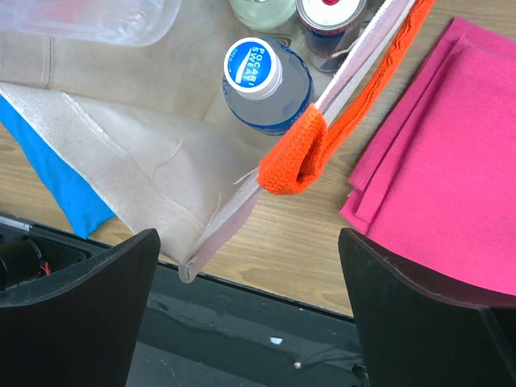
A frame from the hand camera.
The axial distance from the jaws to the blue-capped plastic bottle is 76mm.
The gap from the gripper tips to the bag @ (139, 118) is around 113mm.
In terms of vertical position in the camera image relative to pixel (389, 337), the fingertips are further up.
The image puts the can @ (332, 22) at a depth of 230mm.
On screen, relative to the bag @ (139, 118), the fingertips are lower.
